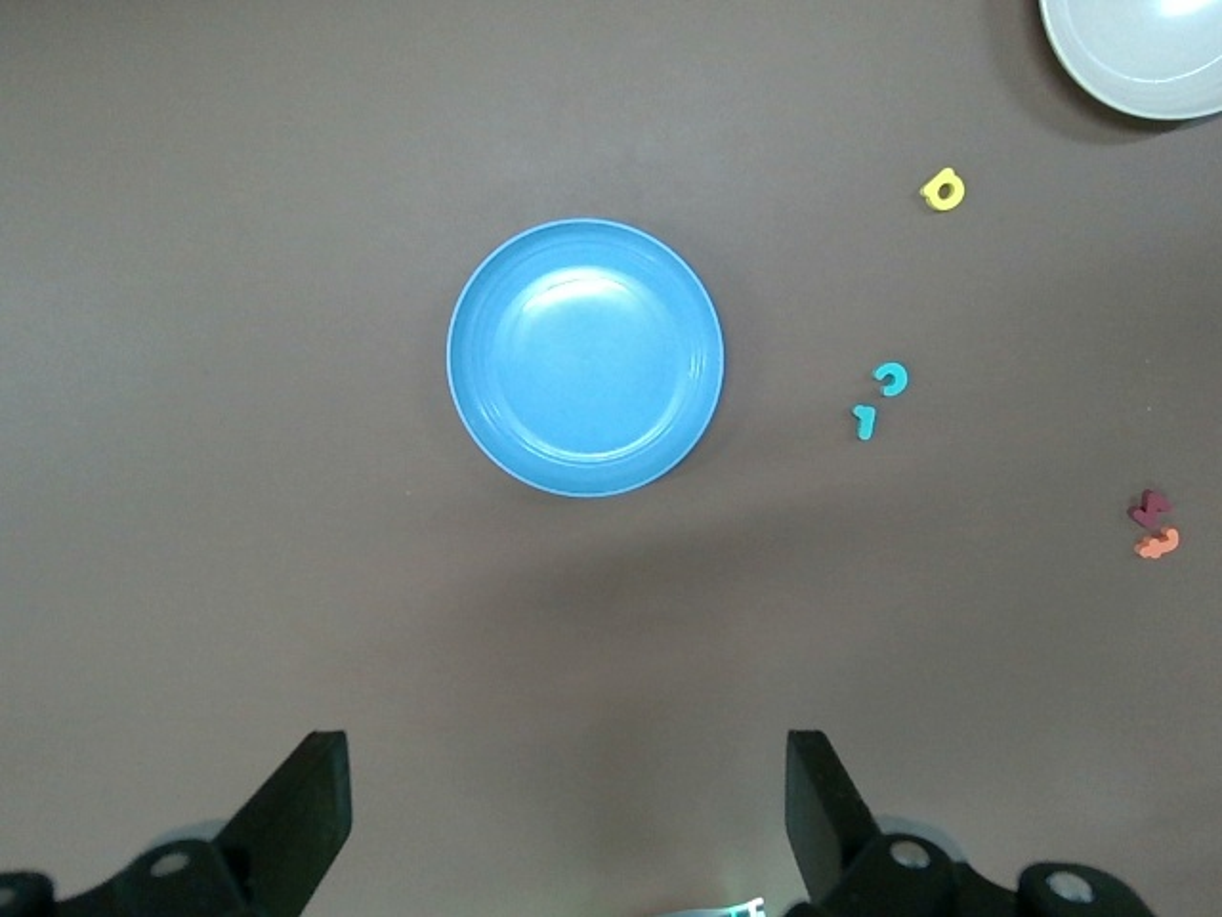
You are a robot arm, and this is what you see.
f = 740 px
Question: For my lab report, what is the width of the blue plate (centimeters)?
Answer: 19.7

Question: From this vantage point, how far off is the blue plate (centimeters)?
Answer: 54.5

